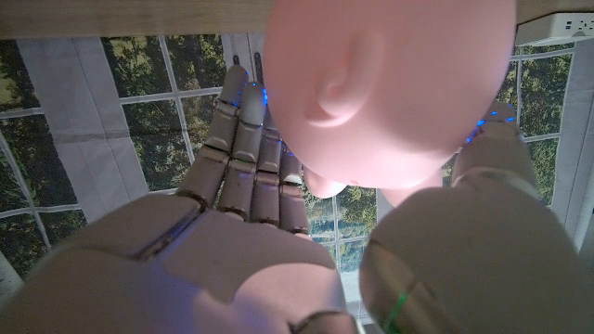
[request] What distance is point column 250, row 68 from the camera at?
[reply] 44.9 centimetres.
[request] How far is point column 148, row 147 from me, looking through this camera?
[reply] 46.5 centimetres.
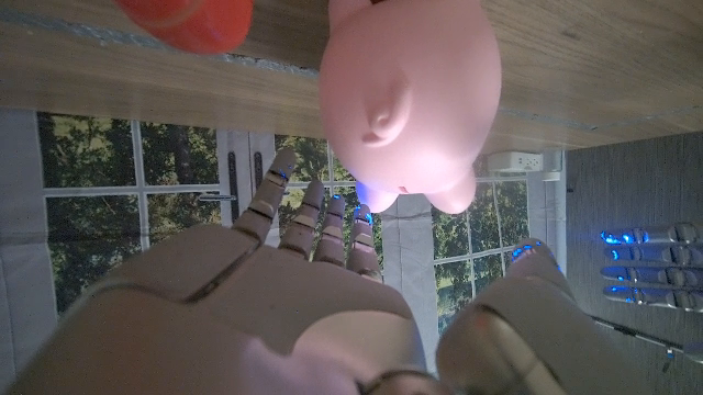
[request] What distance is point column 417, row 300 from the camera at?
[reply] 62.2 centimetres.
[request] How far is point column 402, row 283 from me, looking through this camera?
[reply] 60.6 centimetres.
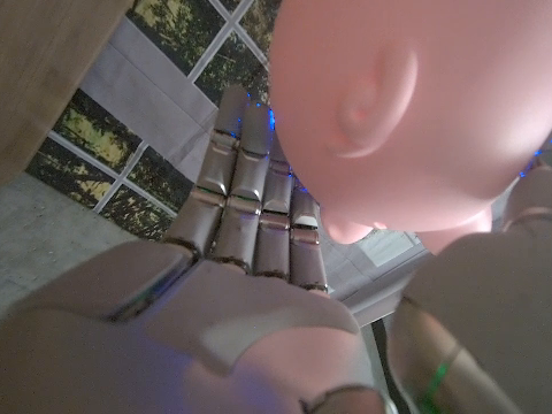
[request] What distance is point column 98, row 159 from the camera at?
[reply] 58.2 centimetres.
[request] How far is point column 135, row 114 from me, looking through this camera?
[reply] 51.5 centimetres.
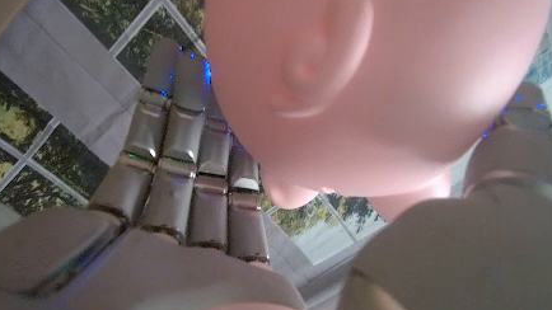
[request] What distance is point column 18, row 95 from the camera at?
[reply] 44.6 centimetres.
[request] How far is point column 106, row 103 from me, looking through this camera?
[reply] 46.5 centimetres.
